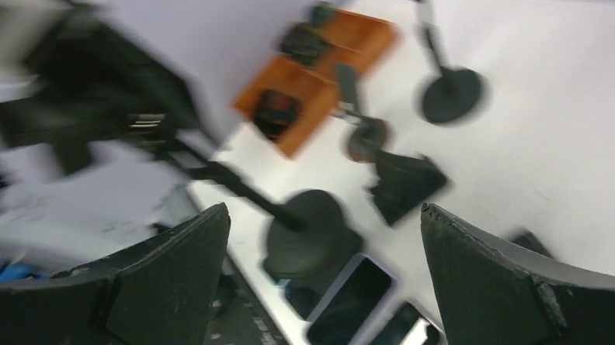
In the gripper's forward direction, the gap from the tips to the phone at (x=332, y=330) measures 0.040 m.
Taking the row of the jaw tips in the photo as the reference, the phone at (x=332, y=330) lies below it.
